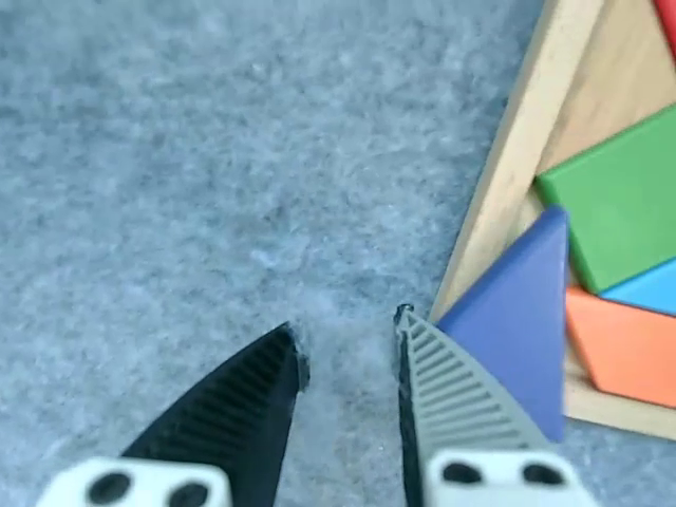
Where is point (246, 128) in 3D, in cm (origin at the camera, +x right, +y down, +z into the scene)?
(-2.2, -3.0, 11.6)

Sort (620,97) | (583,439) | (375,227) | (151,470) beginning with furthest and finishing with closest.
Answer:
(583,439), (375,227), (620,97), (151,470)

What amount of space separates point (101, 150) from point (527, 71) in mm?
102

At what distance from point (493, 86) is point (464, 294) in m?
0.050

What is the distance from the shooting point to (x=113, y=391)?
0.144m

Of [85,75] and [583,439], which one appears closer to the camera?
[85,75]

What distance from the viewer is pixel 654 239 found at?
0.113 m

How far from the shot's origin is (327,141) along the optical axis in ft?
0.383

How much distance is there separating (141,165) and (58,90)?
0.025 meters

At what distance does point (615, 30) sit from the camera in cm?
9.8

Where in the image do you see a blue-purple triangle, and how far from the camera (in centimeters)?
(518, 318), 11.3 centimeters

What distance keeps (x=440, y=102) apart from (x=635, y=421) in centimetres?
10.4

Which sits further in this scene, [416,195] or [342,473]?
[342,473]

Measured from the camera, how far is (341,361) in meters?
0.138

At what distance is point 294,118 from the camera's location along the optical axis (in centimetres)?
11.5

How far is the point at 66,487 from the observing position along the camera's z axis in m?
0.071

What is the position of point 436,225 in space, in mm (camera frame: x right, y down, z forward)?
(26, -7, 124)

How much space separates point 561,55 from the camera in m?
0.101
